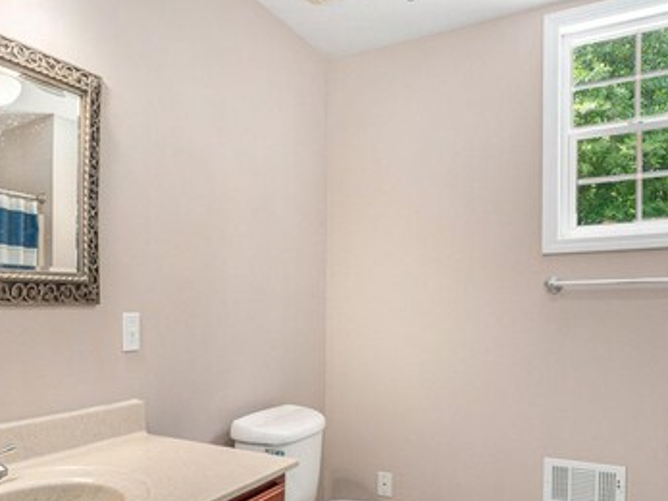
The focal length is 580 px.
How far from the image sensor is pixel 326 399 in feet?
9.82

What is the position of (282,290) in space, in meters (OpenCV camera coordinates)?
(-0.25, 0.18, 2.63)

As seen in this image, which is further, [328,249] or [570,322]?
[328,249]

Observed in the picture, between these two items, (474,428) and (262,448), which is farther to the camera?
(474,428)

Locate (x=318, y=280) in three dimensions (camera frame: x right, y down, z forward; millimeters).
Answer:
(-93, 159, 2987)

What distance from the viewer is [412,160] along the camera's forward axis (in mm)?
2948

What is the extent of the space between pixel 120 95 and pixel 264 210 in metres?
0.88

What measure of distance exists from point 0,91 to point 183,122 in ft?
2.36

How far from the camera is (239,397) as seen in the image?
2.26 m

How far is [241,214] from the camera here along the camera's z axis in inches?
93.1

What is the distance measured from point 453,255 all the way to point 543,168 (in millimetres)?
521

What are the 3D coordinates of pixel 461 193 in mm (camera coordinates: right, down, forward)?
(570, -253, 2841)

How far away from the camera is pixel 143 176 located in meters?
1.86

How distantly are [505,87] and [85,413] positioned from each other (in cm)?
226

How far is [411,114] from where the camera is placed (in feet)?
9.75

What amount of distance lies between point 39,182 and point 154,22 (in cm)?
76

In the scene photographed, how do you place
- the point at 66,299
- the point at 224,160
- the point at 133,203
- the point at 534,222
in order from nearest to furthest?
the point at 66,299
the point at 133,203
the point at 224,160
the point at 534,222

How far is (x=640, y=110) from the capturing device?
8.80ft

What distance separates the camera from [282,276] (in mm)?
2638

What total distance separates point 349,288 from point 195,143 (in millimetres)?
1226

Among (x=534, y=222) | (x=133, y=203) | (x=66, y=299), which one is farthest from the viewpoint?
(x=534, y=222)

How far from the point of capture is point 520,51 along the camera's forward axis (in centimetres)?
280

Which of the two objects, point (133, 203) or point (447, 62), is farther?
point (447, 62)
